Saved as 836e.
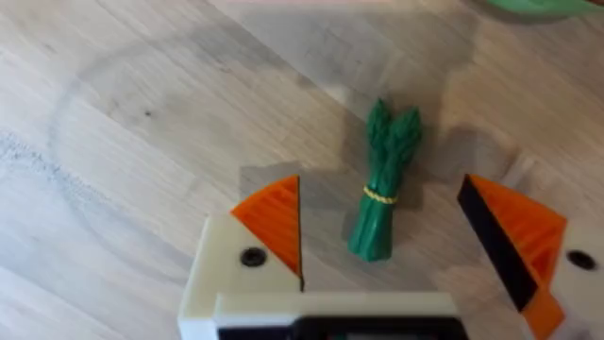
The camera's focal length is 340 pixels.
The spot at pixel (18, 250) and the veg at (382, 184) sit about 25.4 centimeters from each other.
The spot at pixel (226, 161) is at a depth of 22.3 centimeters.
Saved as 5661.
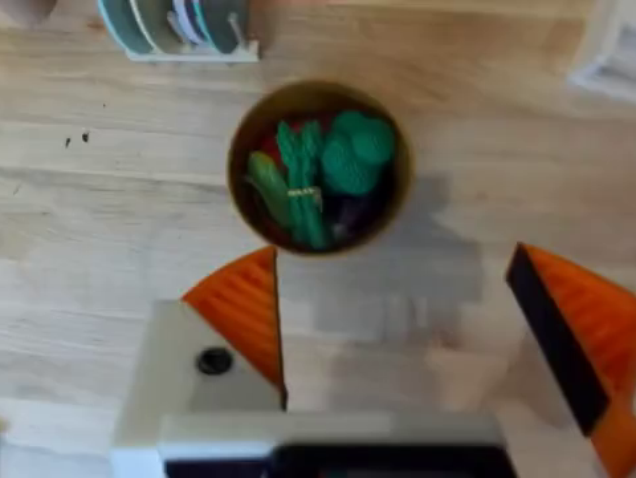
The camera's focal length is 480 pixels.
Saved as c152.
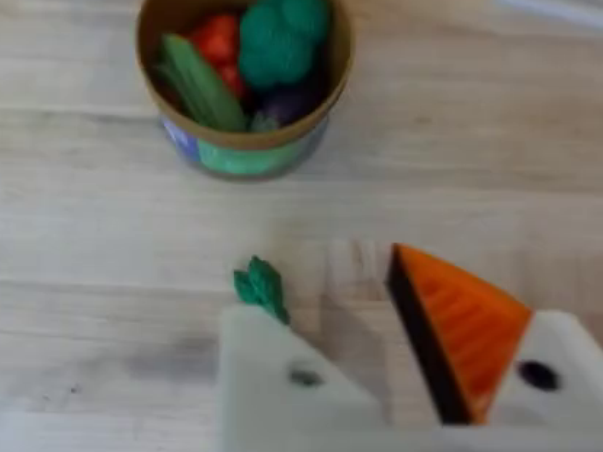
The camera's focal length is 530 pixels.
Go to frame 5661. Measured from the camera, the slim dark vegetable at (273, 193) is 37.9 centimeters away.
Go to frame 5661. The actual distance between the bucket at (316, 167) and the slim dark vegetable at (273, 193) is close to 3.9 centimeters.
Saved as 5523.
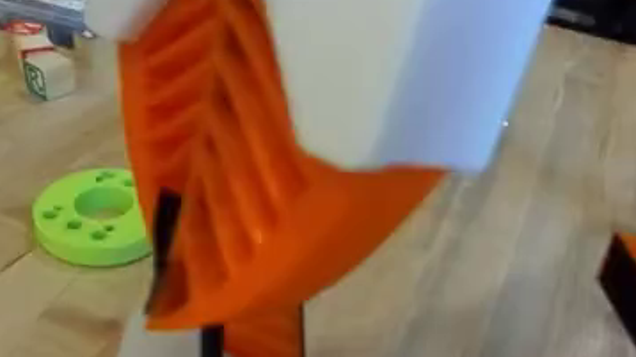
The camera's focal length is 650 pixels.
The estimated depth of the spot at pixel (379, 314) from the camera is 39.8 centimeters.
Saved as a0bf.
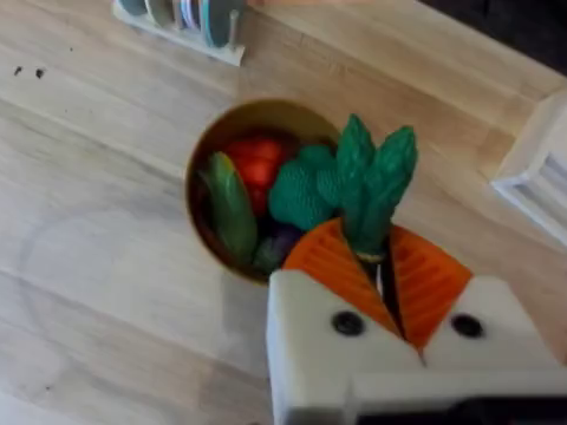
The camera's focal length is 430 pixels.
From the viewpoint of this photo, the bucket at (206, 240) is 31.1 centimeters away.
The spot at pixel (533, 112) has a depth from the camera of 47.4 centimeters.
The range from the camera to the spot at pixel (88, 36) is 39.9 centimeters.
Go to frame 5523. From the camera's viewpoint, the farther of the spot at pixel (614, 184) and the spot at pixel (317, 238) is the spot at pixel (614, 184).
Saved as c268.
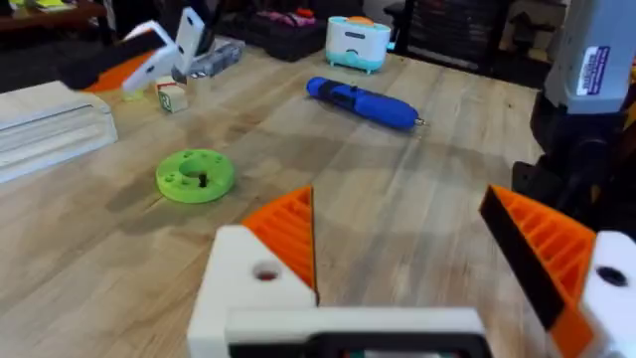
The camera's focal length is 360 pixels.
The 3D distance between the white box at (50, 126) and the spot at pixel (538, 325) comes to 57.8 centimeters.
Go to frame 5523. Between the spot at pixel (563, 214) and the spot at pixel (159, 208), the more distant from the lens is the spot at pixel (563, 214).
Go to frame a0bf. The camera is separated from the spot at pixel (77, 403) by 36.5 centimeters.
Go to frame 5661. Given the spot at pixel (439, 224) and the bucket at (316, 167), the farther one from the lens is the spot at pixel (439, 224).
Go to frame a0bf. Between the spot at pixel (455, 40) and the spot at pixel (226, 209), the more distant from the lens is the spot at pixel (455, 40).
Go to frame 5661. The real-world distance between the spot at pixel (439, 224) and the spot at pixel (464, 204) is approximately 2.9 centimeters.
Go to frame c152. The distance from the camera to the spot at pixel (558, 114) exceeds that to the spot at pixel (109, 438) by 10.5 centimeters.
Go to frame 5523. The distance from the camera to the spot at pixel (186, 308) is 13.2 centimeters.
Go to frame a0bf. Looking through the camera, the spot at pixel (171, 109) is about 40.6 centimeters away.
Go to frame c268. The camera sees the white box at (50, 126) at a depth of 44.4 centimeters.
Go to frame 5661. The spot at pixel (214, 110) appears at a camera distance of 46.1 centimeters.
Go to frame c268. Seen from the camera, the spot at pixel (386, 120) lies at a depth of 59.4 centimeters.
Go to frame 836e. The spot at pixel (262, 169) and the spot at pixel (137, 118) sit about 8.5 centimeters from each other.
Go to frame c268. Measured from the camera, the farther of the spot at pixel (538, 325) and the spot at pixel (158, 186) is the spot at pixel (158, 186).
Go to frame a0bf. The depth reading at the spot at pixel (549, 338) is 45.2 centimeters.
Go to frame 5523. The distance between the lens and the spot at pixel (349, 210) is 10.6 centimeters.
